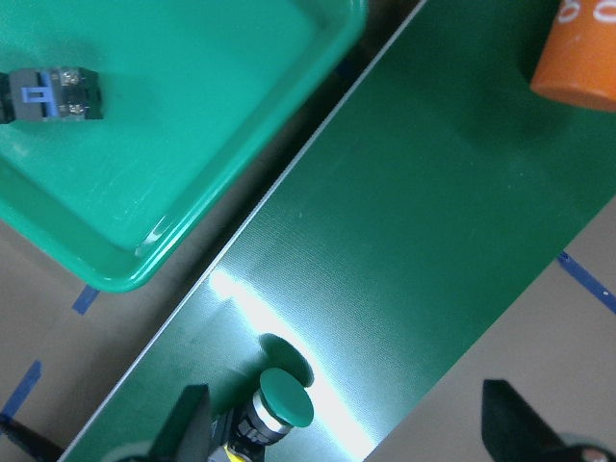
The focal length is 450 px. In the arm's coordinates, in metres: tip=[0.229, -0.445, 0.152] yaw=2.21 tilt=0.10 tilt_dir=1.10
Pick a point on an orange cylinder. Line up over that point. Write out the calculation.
Orange cylinder: at (576, 67)
Going straight down, the gripper lands at: (323, 297)
Error right in the image ≈ 0.107 m
Error up in the image ≈ 0.116 m
Image right, in the arm's axes = (cos(yaw), sin(yaw)) = (cos(2.21), sin(2.21)) = (-0.597, 0.803)
Image up, in the arm's axes = (-sin(yaw), cos(yaw)) = (-0.803, -0.597)
Move = error right · image right + error up · image up = 0.107 · (-0.597, 0.803) + 0.116 · (-0.803, -0.597) = (-0.157, 0.017) m
Target = tip + move = (0.229, -0.445) + (-0.157, 0.017) = (0.072, -0.428) m
Distance to move = √((-0.157)² + 0.017²) = 0.158 m
Lined up before moving (within 0.02 m)? 0.158 ≥ 0.02, so no
